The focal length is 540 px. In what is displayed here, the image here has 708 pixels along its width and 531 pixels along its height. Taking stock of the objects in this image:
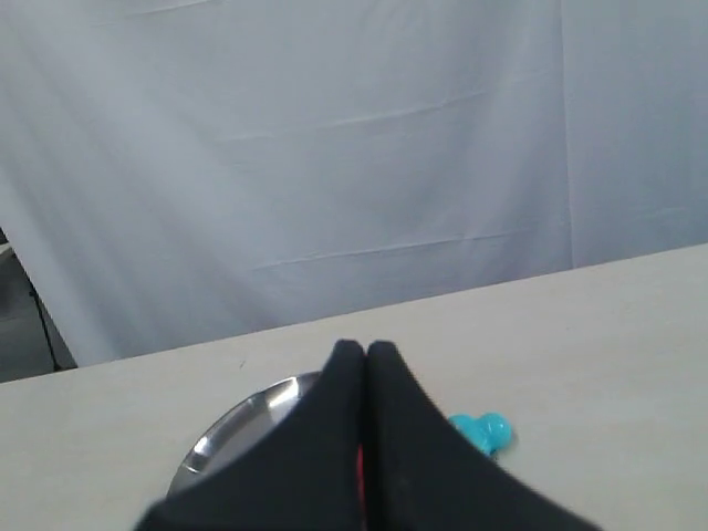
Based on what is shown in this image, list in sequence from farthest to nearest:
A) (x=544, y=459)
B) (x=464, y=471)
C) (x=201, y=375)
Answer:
(x=201, y=375)
(x=544, y=459)
(x=464, y=471)

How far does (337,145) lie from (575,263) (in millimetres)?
542

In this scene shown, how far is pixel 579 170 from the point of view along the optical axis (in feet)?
3.41

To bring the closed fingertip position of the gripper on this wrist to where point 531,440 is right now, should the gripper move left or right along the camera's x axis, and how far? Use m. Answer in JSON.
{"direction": "right", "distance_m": 0.161}

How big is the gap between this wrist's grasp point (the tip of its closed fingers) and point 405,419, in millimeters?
38

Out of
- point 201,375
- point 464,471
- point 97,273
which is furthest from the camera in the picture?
point 97,273

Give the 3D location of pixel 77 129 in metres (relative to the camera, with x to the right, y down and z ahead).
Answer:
(-0.529, -0.217, 1.058)

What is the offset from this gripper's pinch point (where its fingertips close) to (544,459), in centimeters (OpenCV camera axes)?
(16.5, 15.5, 35.8)

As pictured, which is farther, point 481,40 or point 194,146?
point 194,146

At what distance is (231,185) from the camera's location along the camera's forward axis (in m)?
1.12

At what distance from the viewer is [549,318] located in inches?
25.20

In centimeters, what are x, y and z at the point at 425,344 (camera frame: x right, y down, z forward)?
(8.8, 12.5, 66.8)

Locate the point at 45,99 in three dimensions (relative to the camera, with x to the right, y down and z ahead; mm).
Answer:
(-576, -270, 1032)

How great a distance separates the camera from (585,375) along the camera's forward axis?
21.55 inches

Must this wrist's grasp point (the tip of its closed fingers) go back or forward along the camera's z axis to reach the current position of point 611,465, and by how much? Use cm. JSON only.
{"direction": "forward", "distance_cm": 33.4}

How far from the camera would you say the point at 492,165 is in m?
1.06

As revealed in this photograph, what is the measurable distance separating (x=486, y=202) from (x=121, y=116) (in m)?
0.73

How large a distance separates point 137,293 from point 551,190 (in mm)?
909

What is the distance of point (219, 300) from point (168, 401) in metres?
0.51

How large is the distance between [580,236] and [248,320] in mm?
739

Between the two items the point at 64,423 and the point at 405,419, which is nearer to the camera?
the point at 405,419

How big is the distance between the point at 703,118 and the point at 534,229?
0.34 meters

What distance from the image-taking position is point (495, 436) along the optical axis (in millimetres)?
495

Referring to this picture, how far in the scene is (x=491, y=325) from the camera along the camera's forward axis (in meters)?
0.66

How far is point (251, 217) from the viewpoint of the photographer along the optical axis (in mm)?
1148

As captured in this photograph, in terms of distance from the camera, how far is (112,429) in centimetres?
72.3

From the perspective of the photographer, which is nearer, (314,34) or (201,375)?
(201,375)
